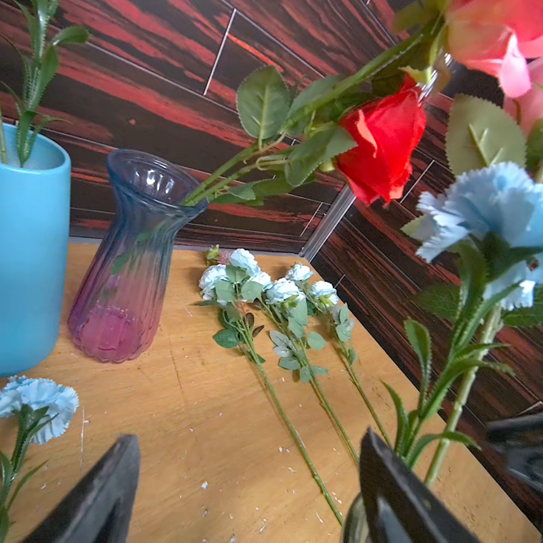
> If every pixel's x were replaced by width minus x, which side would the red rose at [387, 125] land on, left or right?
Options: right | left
left
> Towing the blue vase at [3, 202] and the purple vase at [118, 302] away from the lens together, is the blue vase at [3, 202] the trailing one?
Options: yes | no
yes
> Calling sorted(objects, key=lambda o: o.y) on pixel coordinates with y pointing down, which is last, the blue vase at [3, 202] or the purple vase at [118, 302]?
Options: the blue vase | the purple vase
the purple vase
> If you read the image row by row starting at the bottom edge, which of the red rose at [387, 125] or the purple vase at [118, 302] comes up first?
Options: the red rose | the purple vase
the purple vase
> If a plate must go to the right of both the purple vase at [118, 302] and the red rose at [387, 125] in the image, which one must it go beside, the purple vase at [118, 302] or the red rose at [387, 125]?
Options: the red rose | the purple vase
the red rose
